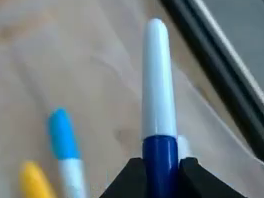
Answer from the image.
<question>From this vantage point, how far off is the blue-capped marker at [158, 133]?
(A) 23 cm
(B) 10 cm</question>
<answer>(B) 10 cm</answer>
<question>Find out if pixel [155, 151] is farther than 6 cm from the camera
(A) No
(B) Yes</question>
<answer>(B) Yes</answer>
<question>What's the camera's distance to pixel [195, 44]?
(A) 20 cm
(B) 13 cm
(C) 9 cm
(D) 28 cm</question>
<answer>(D) 28 cm</answer>
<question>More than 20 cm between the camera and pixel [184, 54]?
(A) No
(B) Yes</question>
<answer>(B) Yes</answer>
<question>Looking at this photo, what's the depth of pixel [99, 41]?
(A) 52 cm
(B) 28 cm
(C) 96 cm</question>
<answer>(B) 28 cm</answer>
